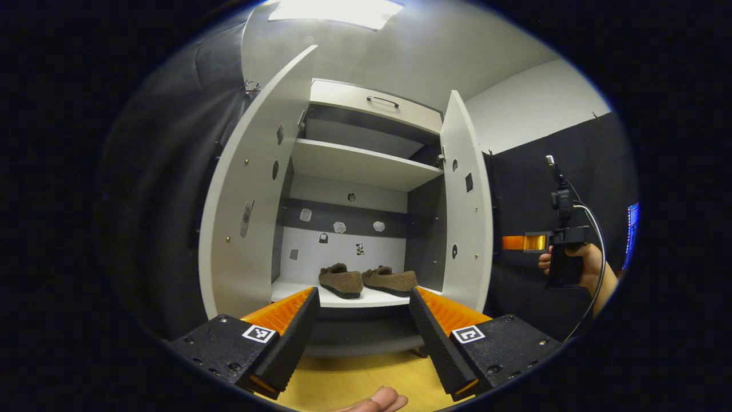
- Which of the spot at (393, 149) and the spot at (338, 280) is the camera farther from?
= spot at (393, 149)
- What's the camera's distance to the spot at (375, 100)? I need it in m. Just the number.
= 0.523
- What's the distance from my viewpoint to the handle located at (381, 100)? I need it in m. Just the number.
= 0.531
- The spot at (378, 182) is how far from the camera? I need it in m. Just the number.
= 0.686
